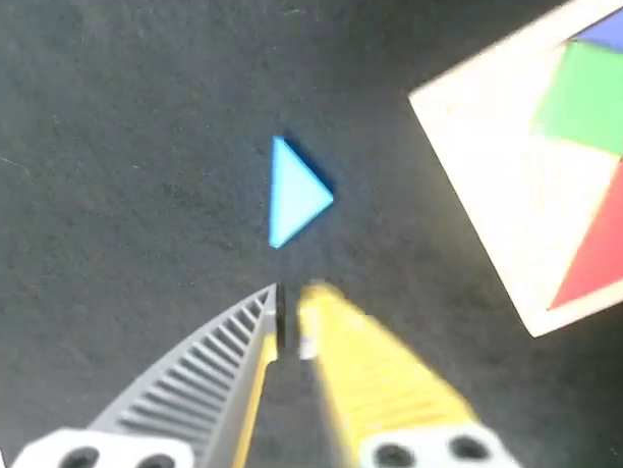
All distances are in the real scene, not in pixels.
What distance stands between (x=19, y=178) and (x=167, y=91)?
8.2 centimetres

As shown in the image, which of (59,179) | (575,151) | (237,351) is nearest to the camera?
(237,351)

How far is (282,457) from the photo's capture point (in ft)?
0.794

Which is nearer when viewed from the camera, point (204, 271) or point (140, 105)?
point (140, 105)

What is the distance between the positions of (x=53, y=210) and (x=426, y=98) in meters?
0.171

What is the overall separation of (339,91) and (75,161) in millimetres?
120

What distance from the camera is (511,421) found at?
0.737 ft

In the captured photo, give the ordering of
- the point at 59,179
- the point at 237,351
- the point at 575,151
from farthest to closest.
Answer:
the point at 59,179 → the point at 575,151 → the point at 237,351

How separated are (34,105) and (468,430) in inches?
8.19

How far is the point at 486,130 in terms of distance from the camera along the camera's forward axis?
180mm

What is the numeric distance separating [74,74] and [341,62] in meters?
0.111

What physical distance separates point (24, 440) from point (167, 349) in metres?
0.111

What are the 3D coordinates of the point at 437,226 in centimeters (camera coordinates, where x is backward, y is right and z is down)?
(-20.2, 5.5, -0.3)

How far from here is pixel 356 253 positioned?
0.208 metres

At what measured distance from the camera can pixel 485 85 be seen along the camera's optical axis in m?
0.178

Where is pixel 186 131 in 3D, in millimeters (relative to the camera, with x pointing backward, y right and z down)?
(-196, -53, -44)

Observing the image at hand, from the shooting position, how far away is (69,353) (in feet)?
0.778

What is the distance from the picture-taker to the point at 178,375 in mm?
91

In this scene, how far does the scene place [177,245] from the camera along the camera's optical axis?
213mm

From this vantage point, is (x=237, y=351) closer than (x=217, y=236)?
Yes

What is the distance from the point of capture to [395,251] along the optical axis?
0.207m

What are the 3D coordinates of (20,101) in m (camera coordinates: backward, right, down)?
(-0.198, -0.125, -0.057)

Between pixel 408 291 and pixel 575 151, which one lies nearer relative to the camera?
pixel 575 151
